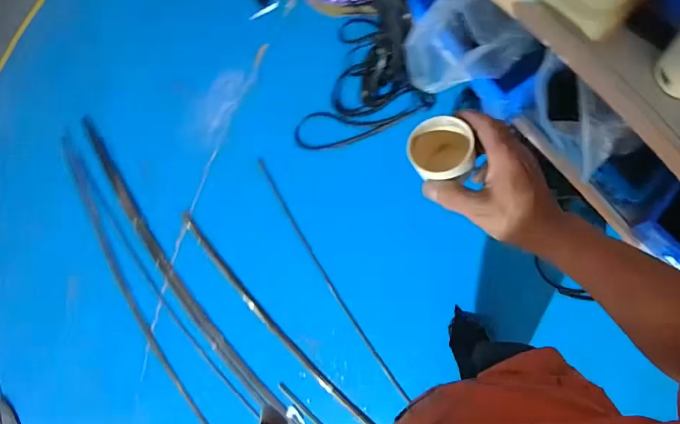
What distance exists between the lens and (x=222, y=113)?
1521 millimetres

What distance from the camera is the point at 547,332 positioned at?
3.718 feet

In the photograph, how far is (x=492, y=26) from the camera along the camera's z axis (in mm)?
801

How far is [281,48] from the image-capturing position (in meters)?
1.461

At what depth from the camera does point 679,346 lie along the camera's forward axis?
288 millimetres

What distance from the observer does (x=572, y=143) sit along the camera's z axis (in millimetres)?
734

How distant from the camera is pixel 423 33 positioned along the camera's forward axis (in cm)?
87.1
